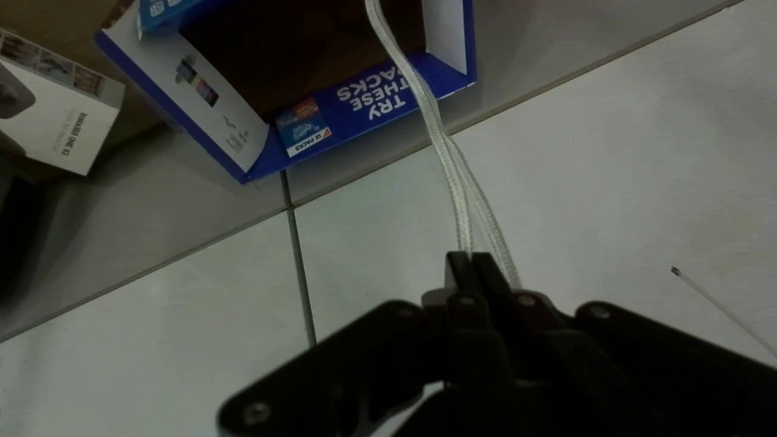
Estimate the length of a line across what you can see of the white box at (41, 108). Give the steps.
Actual size ≈ 12.7 cm
Opposite edges: (20, 155), (66, 57)
Apparent size = sqrt((66 - 20)^2 + (155 - 57)^2) = 108 px
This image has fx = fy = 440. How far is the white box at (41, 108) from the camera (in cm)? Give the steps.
Distance = focal length * actual size / apparent size = 440 * 12.7 / 108 = 51.7 cm
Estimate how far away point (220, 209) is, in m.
0.490
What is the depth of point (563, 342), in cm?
10.0
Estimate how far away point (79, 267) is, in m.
0.508
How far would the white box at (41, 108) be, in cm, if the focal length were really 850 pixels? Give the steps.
Distance = focal length * actual size / apparent size = 850 * 12.7 / 108 = 100.0 cm
